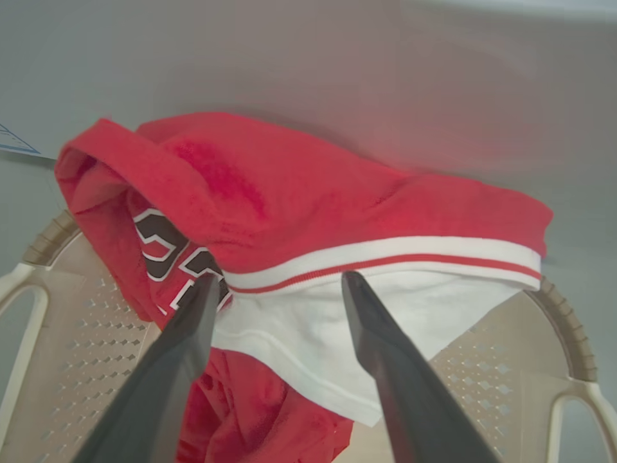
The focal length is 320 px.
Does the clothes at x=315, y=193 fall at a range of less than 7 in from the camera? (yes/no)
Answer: Yes
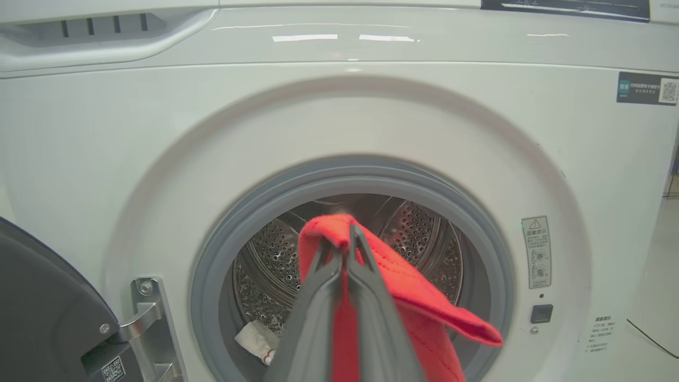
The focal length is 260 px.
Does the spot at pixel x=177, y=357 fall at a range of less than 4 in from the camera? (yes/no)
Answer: No
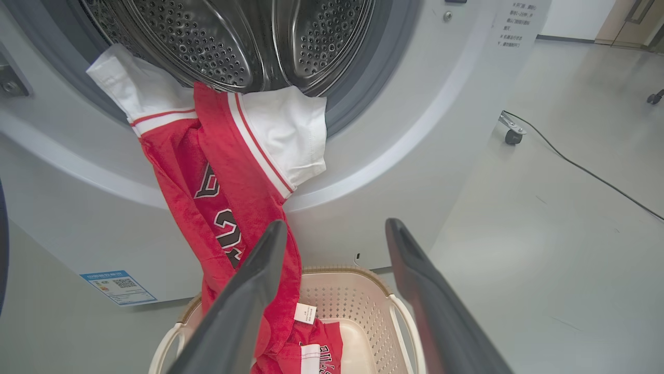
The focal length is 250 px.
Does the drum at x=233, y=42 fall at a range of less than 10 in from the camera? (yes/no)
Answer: No
